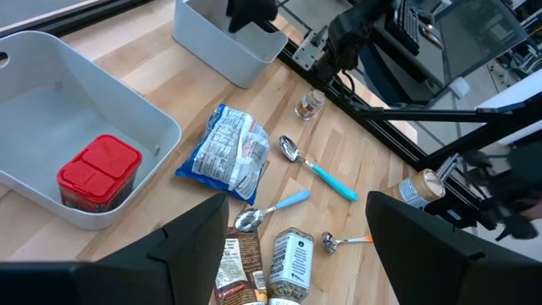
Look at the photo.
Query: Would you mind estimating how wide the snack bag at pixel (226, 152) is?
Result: I'd estimate 10 cm.
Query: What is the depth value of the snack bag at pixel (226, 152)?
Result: About 38 cm from the camera.
